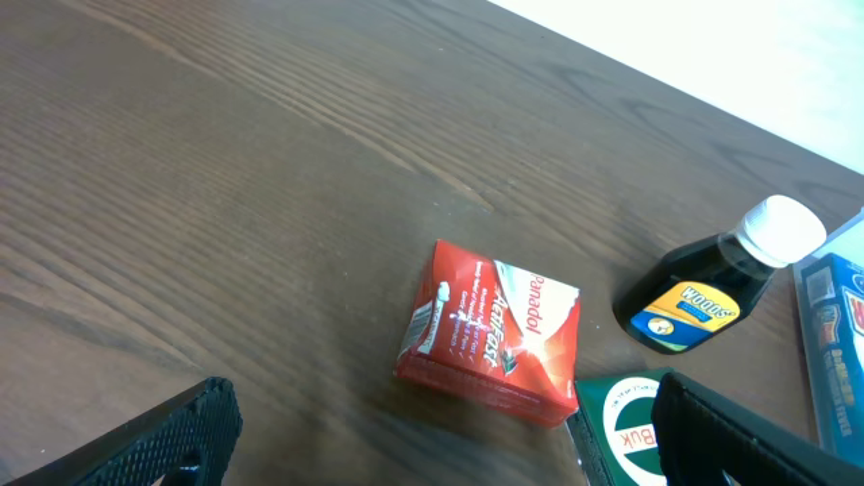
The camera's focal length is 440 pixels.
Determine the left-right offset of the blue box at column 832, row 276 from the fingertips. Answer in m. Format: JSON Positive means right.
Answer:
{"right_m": 0.293}
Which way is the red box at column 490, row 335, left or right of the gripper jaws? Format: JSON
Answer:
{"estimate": "right"}
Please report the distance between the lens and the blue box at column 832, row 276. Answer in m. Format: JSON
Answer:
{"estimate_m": 0.320}
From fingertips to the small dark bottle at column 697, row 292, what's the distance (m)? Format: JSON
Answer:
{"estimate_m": 0.198}
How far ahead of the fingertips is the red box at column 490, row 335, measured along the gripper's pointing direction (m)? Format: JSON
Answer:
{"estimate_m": 0.098}
